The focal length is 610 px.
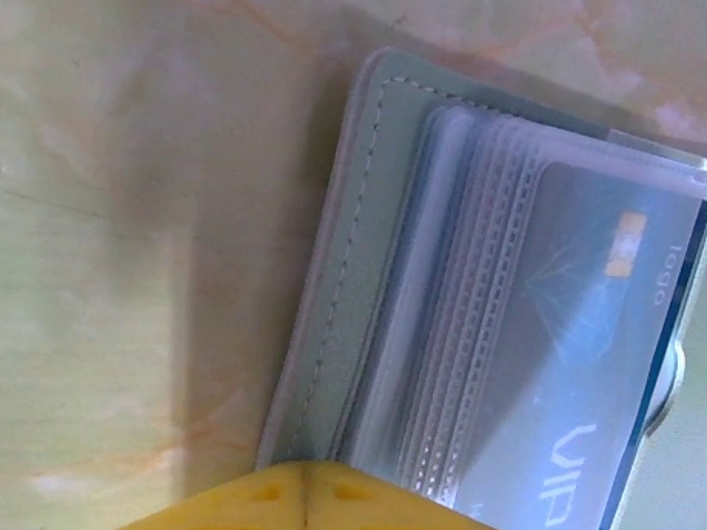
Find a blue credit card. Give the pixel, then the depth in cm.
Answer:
[561,344], 10.1 cm

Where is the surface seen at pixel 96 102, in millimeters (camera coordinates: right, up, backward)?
(-29, 18, -65)

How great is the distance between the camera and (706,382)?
0.501 feet

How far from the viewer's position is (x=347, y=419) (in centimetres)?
9.0

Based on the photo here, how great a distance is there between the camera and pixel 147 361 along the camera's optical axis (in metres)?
0.08

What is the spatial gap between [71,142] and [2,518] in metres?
0.05

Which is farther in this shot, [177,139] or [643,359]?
[643,359]

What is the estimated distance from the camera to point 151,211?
0.07 meters

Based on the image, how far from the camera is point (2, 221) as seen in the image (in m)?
0.06

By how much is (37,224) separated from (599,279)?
0.273ft

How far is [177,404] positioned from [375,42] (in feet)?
0.19

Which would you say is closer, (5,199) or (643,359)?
(5,199)

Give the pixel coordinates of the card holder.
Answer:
(384, 190)

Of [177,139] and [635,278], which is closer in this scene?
[177,139]

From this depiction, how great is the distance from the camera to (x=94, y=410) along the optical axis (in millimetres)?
73

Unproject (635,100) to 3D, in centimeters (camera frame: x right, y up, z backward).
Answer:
(5.5, 3.2, -12.3)

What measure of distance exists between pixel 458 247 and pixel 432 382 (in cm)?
2.1

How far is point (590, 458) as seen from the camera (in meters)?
0.12

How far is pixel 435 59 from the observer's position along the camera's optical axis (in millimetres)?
91
